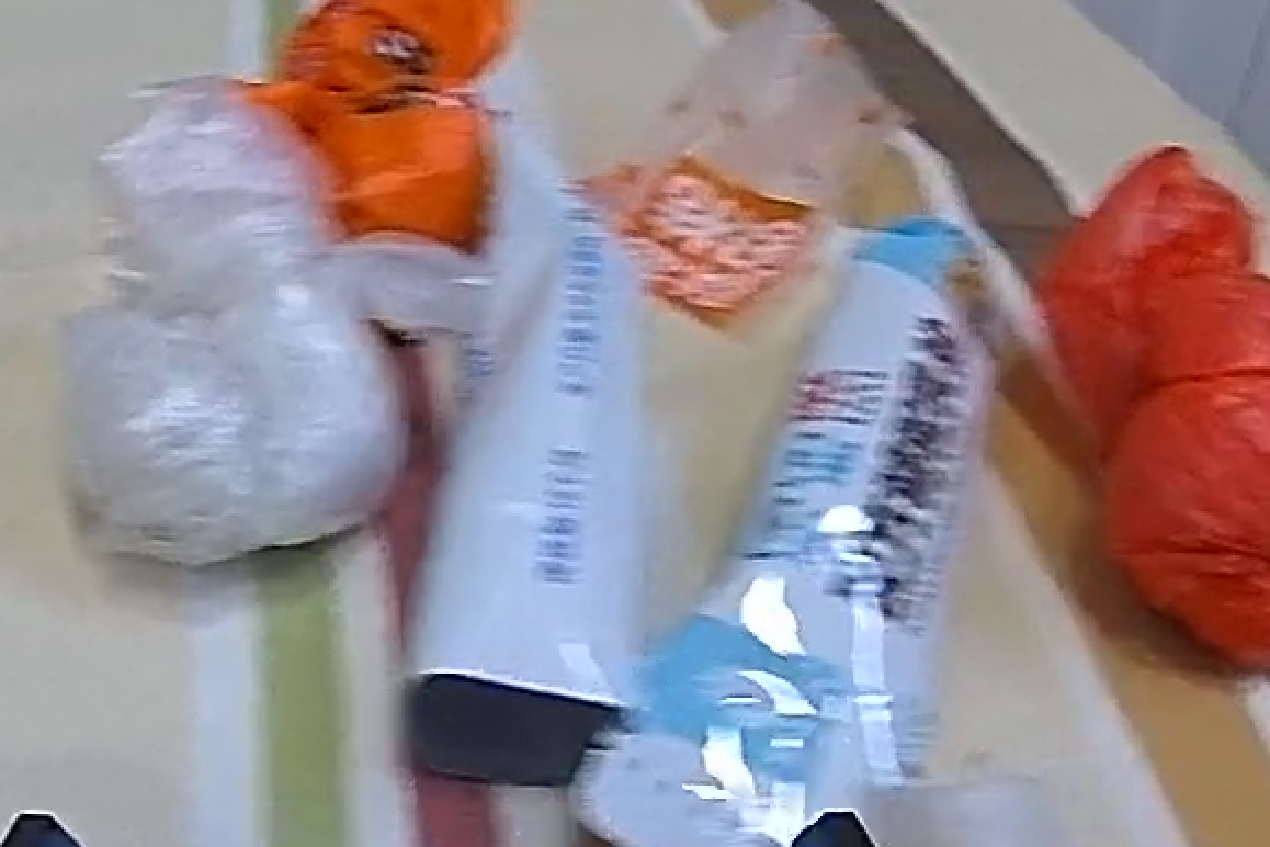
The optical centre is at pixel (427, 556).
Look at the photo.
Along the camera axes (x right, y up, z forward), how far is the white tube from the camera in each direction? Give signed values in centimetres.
(1.4, 0.2, 18.4)
